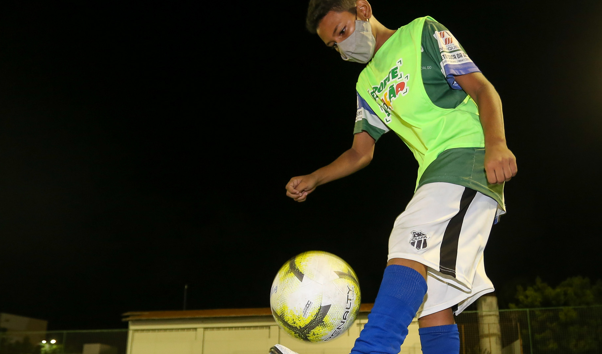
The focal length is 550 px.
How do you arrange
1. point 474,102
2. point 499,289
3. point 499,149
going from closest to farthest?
point 499,149
point 474,102
point 499,289

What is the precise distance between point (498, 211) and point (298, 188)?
42.0 inches

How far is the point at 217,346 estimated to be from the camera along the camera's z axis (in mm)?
28397

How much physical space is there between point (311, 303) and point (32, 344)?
2853cm

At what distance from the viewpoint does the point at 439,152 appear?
2.40m

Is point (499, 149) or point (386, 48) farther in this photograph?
point (386, 48)

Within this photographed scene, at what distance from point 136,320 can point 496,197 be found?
3145 centimetres

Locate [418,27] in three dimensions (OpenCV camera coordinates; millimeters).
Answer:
(545, -685, 2540)

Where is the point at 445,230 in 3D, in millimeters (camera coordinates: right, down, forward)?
(568, 209, 2127)

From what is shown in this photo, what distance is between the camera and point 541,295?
36931mm

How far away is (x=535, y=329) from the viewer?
19479 mm

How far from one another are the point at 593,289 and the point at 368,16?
133 ft

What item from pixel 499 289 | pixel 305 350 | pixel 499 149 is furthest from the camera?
pixel 499 289

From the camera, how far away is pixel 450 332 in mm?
2351

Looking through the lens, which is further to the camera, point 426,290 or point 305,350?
point 305,350

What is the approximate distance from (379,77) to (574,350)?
776 inches

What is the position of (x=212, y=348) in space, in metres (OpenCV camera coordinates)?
(-4.46, 8.74, 28.46)

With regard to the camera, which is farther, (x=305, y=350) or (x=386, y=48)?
(x=305, y=350)

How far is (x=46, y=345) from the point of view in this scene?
87.3 feet

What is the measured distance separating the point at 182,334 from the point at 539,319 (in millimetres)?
17968

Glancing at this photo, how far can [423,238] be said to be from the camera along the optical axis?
209cm

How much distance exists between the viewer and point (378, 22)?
2742 millimetres

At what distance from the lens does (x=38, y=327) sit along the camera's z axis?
193 ft
